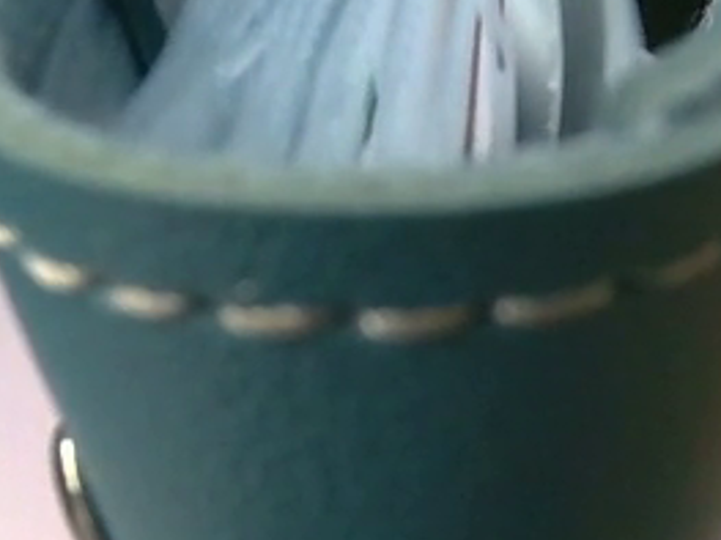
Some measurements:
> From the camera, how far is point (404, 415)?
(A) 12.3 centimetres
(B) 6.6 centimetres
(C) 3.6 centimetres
C
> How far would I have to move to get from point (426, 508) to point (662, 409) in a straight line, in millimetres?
9 millimetres.
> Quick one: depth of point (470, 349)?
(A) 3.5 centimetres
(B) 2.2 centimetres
A
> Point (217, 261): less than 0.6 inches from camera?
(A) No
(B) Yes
A
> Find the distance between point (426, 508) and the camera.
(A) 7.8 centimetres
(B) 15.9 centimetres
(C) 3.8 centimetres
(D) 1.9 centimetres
C
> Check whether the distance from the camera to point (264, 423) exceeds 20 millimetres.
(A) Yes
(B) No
A
